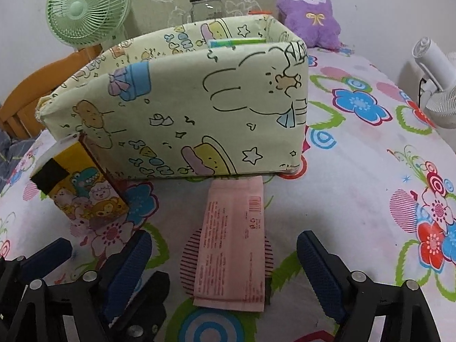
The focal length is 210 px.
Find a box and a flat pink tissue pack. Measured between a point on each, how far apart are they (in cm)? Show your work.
Box: pixel (191, 107), depth ≈ 11.3 cm
Flat pink tissue pack: pixel (234, 243), depth ≈ 11.8 cm
Difference across the image ≈ 8.2 cm
Depth difference = 11.8 - 11.3 = 0.5 cm
Straight-line distance = √(difference across the image² + depth difference²) = √(8.2² + 0.5²) = 8.2 cm
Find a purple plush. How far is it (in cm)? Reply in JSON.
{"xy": [309, 10], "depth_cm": 32.1}
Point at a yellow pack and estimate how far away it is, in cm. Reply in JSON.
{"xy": [81, 182], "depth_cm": 12.0}
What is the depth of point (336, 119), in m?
0.192
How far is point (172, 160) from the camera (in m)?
0.147
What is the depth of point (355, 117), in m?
0.191
